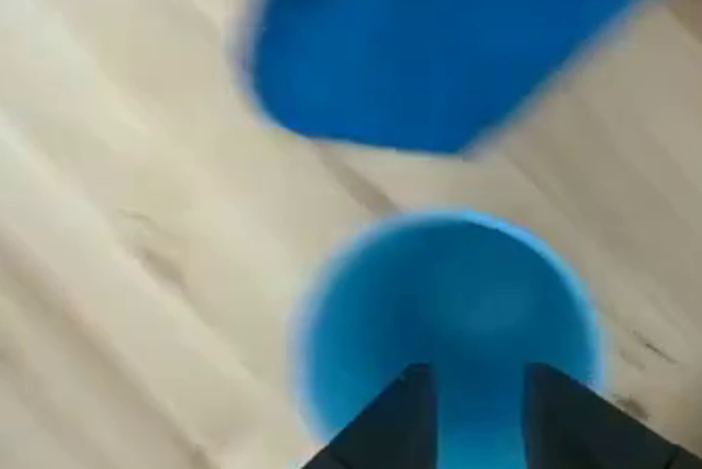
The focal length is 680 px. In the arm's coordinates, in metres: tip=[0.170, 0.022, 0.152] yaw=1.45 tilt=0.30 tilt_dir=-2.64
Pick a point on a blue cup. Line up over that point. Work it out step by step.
Blue cup: at (467, 322)
Going straight down, the gripper lands at: (526, 274)
Offset right in the image ~ -0.021 m
Offset up in the image ~ -0.018 m
Image right, in the arm's axes = (cos(yaw), sin(yaw)) = (cos(1.45), sin(1.45)) = (0.121, 0.993)
Image up, in the arm's axes = (-sin(yaw), cos(yaw)) = (-0.993, 0.121)
Move = offset right * image right + offset up * image up = -0.021 * (0.121, 0.993) + (-0.018) * (-0.993, 0.121) = (0.015, -0.023) m
Target = tip + move = (0.170, 0.022) + (0.015, -0.023) = (0.185, -0.001) m
Length of the move = sqrt(0.015**2 + (-0.023)**2) = 0.027 m
Lined up already (within 0.02 m)? 0.027 >= 0.02, so no
